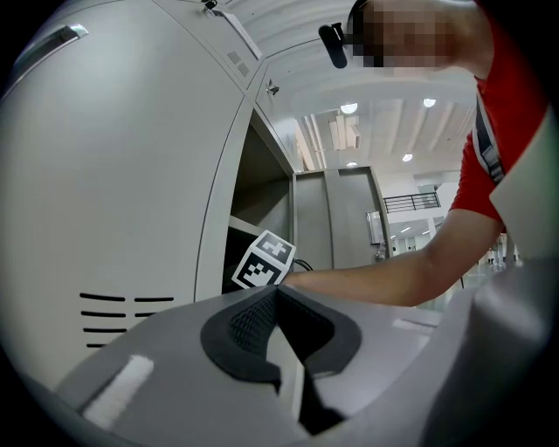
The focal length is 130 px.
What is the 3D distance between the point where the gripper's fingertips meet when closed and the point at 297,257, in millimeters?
253

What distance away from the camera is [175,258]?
0.086 meters

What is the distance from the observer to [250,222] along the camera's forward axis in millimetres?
513

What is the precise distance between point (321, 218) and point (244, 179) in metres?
0.321

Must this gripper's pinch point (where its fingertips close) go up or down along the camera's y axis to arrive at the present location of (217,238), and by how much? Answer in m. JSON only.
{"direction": "up", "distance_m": 0.036}

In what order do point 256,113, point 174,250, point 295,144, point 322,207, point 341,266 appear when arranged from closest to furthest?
point 174,250, point 256,113, point 341,266, point 322,207, point 295,144

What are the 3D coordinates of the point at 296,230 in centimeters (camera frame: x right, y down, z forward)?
(5.0, 2.3, 37.0)

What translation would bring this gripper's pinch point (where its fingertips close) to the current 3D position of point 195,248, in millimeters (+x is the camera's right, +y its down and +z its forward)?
(-81, -30, -8)

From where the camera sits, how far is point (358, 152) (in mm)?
4397

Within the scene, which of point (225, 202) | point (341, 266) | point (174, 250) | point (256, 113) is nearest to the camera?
point (174, 250)

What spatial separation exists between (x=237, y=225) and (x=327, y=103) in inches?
66.29

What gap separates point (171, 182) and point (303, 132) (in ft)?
16.091

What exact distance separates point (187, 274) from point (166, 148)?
106 millimetres

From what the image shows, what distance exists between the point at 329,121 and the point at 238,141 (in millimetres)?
5006

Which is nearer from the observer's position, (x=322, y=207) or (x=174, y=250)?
(x=174, y=250)

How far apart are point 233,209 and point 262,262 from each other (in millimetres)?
445

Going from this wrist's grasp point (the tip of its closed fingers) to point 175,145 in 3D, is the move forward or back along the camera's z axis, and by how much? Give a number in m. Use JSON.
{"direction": "back", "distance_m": 0.022}

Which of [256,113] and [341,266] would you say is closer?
[256,113]

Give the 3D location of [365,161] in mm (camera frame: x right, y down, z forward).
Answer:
(3678, -2564, 4738)

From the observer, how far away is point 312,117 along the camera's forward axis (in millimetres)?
3478

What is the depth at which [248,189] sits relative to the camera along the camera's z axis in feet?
1.840

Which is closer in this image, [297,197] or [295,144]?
[297,197]

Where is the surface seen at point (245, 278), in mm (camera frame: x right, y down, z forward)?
(-50, 86, 185)

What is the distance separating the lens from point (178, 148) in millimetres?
91

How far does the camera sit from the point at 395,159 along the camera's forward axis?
4.332 meters

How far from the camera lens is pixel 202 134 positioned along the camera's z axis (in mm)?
113

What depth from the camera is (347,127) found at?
3627 millimetres
